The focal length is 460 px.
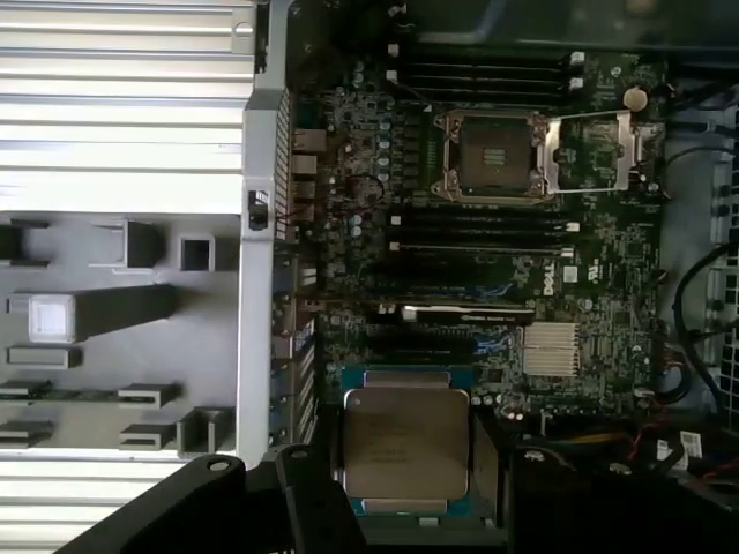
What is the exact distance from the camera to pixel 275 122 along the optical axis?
227 mm

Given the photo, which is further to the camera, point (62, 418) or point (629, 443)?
point (62, 418)

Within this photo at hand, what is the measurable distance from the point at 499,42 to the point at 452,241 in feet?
0.552

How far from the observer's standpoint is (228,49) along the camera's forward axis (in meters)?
0.393

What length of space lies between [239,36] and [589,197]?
0.330 m

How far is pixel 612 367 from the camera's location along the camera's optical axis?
386 millimetres

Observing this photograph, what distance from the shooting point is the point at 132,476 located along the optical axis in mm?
412

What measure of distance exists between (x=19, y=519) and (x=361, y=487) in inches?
17.06

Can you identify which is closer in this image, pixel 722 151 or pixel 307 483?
pixel 307 483

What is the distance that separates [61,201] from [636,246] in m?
0.500

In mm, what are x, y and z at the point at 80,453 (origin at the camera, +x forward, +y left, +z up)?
(409, 263, -154)

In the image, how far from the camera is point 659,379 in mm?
386

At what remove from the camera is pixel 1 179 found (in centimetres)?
39.9

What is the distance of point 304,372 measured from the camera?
318mm

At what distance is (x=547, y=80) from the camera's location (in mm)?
374

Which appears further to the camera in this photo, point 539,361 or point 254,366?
point 539,361

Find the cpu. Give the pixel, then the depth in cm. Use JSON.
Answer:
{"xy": [405, 444], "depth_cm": 15.6}

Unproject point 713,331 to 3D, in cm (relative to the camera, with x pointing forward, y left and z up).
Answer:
(36.8, -27.9, -4.0)
